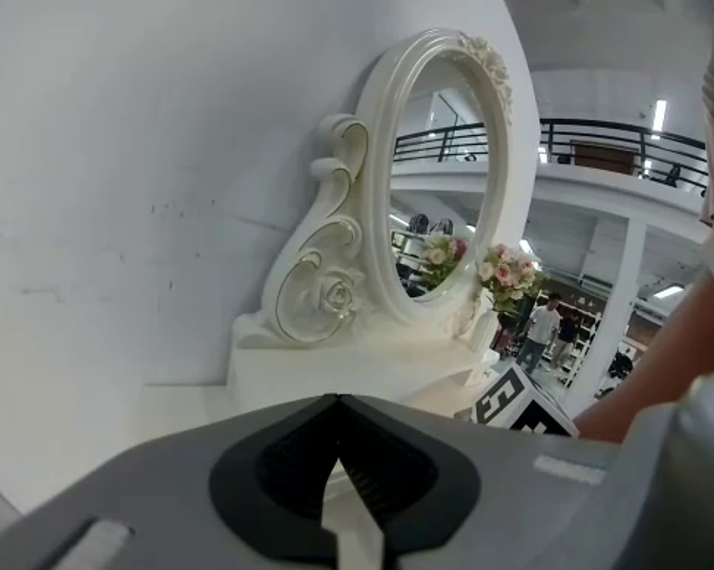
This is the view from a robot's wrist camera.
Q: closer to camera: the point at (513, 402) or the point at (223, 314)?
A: the point at (513, 402)
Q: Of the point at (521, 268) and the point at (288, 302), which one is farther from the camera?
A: the point at (521, 268)
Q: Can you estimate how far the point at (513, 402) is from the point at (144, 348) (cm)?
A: approximately 41.1 centimeters
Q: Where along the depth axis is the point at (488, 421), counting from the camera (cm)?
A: approximately 15.2 centimeters
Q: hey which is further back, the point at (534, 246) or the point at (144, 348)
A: the point at (534, 246)
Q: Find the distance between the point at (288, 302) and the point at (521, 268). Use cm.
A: approximately 52.1 centimeters
